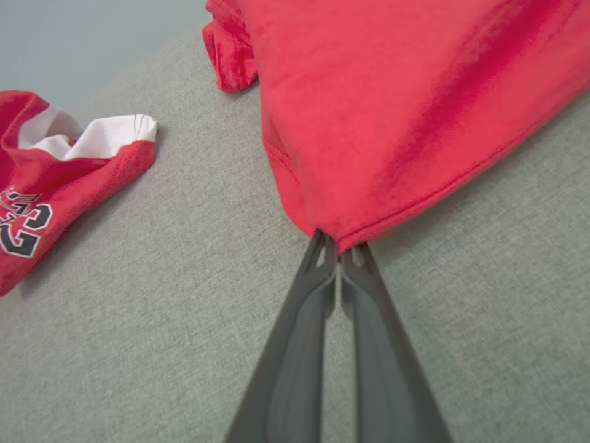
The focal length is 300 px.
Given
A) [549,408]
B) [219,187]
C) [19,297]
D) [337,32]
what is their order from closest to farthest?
[549,408] → [337,32] → [219,187] → [19,297]

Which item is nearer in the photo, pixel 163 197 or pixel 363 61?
pixel 363 61

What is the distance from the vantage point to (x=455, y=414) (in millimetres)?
101

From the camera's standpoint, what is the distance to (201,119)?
212mm

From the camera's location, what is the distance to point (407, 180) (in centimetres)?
11.3

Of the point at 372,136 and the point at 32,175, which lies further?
the point at 32,175

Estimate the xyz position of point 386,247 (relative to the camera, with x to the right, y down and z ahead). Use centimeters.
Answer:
(4.0, 1.1, 12.8)

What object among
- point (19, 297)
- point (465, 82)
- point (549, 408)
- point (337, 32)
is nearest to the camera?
point (549, 408)

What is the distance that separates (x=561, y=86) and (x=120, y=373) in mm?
248

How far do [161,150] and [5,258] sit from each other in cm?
11.0

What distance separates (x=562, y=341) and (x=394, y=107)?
0.351 ft

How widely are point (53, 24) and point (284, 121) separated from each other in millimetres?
609

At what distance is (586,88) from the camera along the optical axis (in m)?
0.116

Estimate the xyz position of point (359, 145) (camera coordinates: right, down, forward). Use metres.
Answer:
(0.026, -0.030, 0.116)

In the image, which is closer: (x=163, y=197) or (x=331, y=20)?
(x=331, y=20)

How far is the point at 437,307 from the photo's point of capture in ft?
0.372

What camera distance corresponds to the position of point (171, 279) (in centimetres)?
16.8

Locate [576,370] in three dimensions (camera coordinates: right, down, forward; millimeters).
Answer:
(97, 52, 91)

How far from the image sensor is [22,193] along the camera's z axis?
0.643 feet

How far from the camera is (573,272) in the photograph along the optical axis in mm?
99

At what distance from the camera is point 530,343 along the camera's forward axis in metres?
0.098

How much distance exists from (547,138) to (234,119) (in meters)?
0.172

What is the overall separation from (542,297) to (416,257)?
48mm
